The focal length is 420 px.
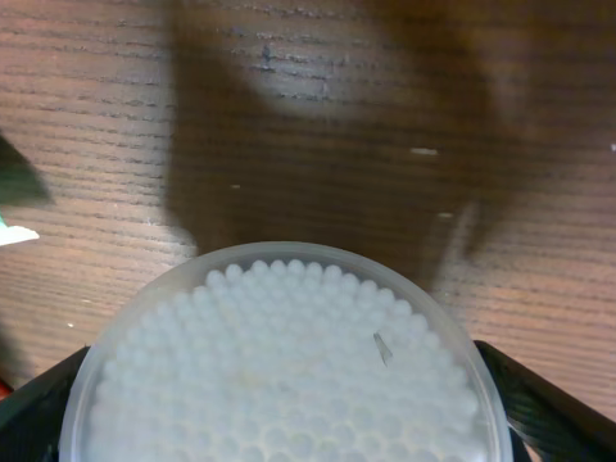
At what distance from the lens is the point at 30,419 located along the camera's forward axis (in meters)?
0.07

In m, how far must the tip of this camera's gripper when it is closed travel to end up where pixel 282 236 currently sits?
0.04

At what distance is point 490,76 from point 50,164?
0.10m

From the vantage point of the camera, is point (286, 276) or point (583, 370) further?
point (583, 370)

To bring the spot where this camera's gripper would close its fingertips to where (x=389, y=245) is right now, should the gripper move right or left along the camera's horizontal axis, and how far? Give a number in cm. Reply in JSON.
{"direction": "right", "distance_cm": 2.8}

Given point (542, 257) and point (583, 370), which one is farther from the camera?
point (583, 370)

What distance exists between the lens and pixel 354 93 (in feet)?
0.28

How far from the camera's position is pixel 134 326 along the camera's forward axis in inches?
3.14

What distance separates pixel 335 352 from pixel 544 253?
0.06m

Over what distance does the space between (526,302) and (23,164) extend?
0.14 meters

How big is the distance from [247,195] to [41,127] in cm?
5.3

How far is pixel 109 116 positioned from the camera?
93 millimetres

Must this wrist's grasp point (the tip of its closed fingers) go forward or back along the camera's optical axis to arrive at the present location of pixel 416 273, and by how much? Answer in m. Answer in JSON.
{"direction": "forward", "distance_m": 0.018}

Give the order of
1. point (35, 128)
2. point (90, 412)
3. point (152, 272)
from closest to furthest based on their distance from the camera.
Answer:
1. point (90, 412)
2. point (35, 128)
3. point (152, 272)

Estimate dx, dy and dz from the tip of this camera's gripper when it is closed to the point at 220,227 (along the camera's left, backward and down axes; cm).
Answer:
(1.6, -1.6, -3.5)

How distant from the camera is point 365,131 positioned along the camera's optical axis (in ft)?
0.30

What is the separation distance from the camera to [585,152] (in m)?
0.09

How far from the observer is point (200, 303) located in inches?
3.22

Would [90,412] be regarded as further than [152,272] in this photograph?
No

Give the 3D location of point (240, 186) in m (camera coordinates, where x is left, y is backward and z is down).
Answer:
(0.017, -0.102, -0.011)

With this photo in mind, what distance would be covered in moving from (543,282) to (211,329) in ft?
0.28

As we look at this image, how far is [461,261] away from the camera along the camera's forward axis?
109mm

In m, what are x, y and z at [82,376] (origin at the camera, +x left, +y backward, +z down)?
(0.044, -0.079, 0.029)

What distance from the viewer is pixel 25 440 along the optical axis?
6.4cm

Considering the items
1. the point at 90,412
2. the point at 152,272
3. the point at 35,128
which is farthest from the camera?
the point at 152,272

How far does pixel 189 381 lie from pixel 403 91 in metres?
0.07

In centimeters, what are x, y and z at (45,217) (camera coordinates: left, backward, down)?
(7.6, -11.5, -0.4)
